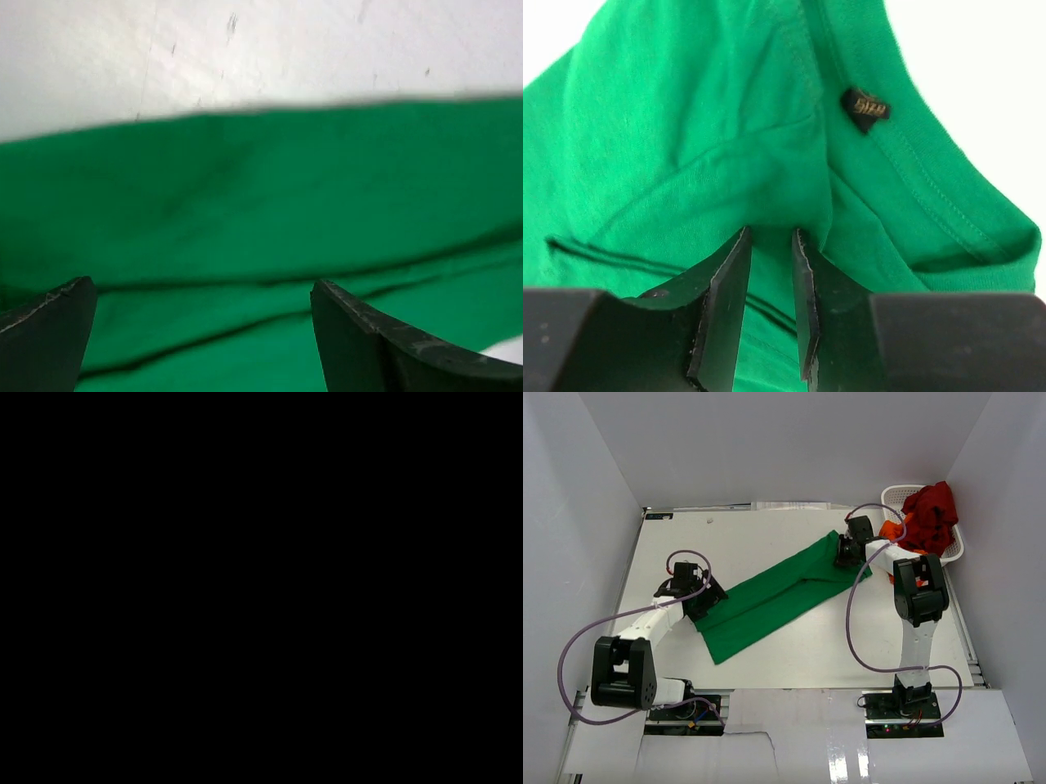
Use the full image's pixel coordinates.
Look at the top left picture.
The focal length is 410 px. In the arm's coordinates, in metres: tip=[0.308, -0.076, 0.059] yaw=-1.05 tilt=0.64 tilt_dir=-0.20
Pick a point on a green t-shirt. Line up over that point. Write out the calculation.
Green t-shirt: at (234, 218)
Where the gripper would land: (163, 245)
Offset right in the picture ≈ 0.036 m
Offset up in the picture ≈ 0.007 m
Picture right, in the arm's axes = (cos(yaw), sin(yaw)) = (cos(-1.05), sin(-1.05)) = (0.498, -0.867)
Picture up, in the arm's axes = (-sin(yaw), cos(yaw)) = (0.867, 0.498)
Move = offset right × picture right + offset up × picture up = 0.036 × (0.498, -0.867) + 0.007 × (0.867, 0.498) = (0.024, -0.028) m
New position = tip + move = (0.308, -0.076) + (0.024, -0.028) = (0.332, -0.104) m
Length of the move = √(0.024² + (-0.028)²) = 0.037 m
Lined up before moving (within 0.02 m)? 0.037 ≥ 0.02, so no
